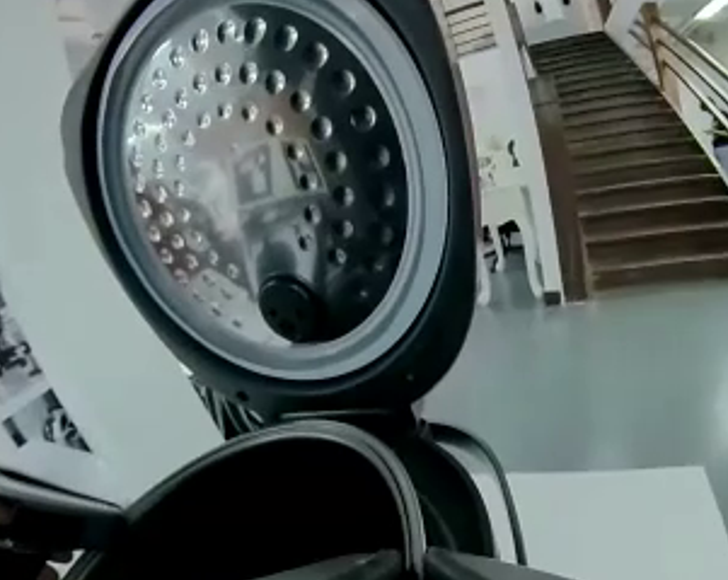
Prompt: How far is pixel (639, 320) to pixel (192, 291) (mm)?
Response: roughly 2109 mm

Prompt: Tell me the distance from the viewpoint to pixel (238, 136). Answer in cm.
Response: That's 19 cm.

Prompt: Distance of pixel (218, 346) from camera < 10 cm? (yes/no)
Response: no

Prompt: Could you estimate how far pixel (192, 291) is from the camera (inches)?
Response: Around 10 in.

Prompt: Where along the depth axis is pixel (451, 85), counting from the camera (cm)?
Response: Somewhere near 13 cm.

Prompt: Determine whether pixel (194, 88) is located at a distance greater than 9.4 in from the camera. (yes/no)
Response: no

